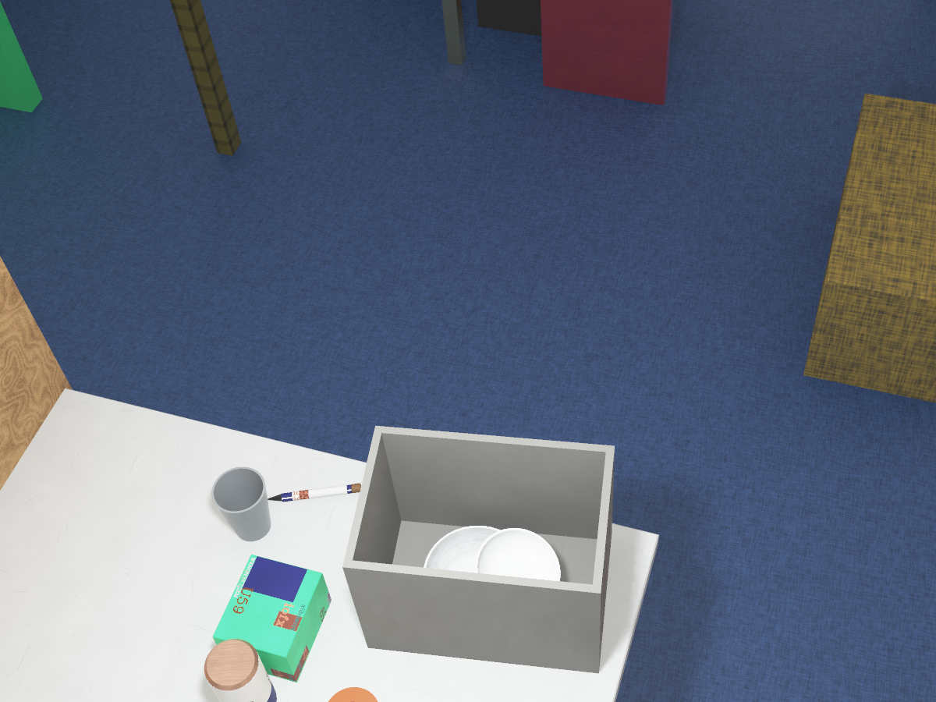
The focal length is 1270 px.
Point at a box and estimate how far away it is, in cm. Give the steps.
Pixel: (276, 614)
Endpoints: (230, 596), (318, 633)
Size in the image = √((318 - 230)² + (633 - 596)²) = 95 px
Real size ≈ 12.2 cm
Distance from the camera = focal length × real size / size in the image = 1270 × 12.2 / 95 = 163.1 cm
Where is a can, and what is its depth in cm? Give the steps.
Pixel: (238, 673)
Endpoints: (212, 689), (262, 665)
Size in the image = √((262 - 212)² + (689 - 665)²) = 55 px
Real size ≈ 6.4 cm
Distance from the camera = focal length × real size / size in the image = 1270 × 6.4 / 55 = 147.8 cm
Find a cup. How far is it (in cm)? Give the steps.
Pixel: (242, 496)
Endpoints: (225, 472), (268, 531)
Size in the image = √((268 - 225)² + (531 - 472)²) = 73 px
Real size ≈ 10.3 cm
Distance from the camera = focal length × real size / size in the image = 1270 × 10.3 / 73 = 179.2 cm
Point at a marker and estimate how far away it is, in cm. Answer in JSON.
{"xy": [317, 493], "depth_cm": 178.2}
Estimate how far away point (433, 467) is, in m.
1.631
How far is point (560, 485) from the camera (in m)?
1.620
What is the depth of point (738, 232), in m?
2.876
